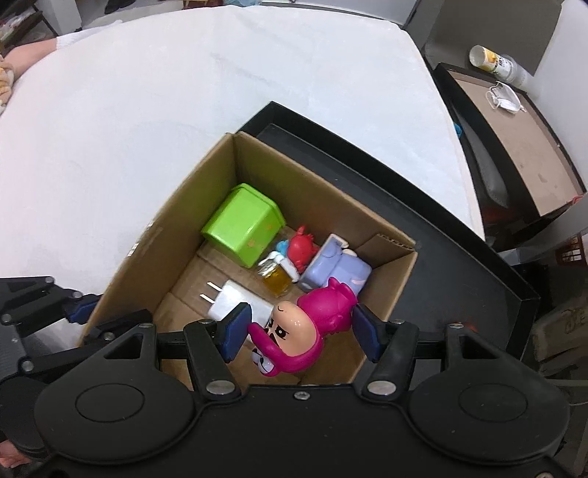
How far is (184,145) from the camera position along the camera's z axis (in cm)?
28.3

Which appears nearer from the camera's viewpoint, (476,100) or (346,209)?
(346,209)

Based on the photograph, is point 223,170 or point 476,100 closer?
point 223,170

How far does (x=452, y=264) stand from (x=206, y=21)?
566 mm

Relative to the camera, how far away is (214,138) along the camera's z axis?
290mm

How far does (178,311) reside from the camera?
22.3cm

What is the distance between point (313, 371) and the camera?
20.7cm

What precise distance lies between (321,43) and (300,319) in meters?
0.449

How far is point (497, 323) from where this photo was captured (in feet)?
0.898

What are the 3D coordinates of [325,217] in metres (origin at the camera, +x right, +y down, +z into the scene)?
(0.017, -0.020, 0.208)

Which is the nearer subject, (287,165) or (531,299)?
(287,165)

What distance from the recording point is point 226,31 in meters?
0.354

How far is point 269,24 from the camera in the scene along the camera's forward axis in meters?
0.372

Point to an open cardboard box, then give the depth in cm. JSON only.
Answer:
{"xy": [323, 199], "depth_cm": 18.9}

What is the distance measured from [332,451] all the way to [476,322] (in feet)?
1.031

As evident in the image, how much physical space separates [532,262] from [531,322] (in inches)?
16.42

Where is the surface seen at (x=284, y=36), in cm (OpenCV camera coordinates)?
(-3.0, -35.2, 36.5)

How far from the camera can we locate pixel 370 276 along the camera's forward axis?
0.220m
